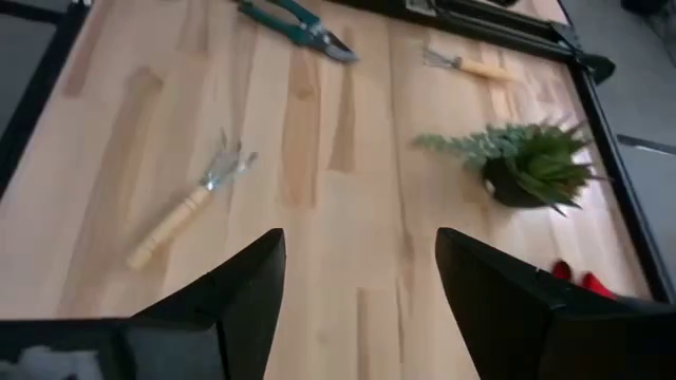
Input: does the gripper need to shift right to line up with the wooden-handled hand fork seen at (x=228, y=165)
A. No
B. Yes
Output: A
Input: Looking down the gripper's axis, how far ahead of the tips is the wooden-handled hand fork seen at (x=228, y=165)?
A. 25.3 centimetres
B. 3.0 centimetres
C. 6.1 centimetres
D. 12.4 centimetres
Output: A
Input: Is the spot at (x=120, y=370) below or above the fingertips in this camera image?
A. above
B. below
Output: B
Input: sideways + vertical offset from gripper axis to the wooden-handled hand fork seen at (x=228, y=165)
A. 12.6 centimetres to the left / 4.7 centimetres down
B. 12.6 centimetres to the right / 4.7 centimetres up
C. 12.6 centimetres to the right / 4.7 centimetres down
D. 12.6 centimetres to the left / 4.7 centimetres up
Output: A
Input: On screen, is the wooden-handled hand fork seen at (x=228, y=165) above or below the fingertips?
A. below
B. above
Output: B
